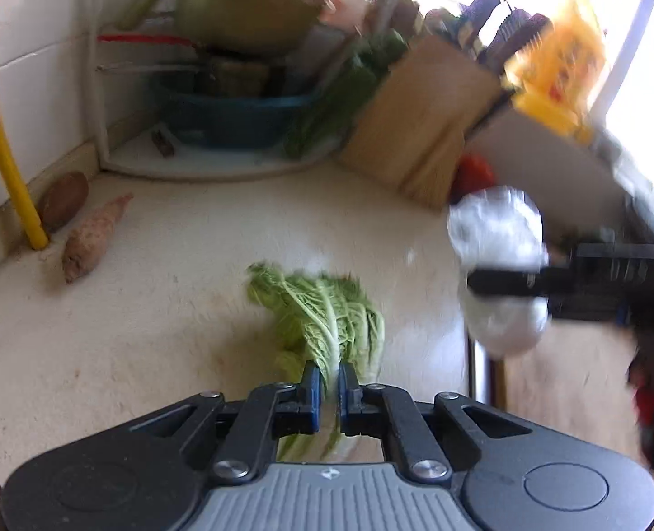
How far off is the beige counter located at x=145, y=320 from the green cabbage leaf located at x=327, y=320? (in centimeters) roughly 14.9 centimetres
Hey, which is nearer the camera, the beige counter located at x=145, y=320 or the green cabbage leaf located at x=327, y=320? Looks like the green cabbage leaf.
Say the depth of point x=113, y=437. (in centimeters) I'd say 6.0 centimetres.
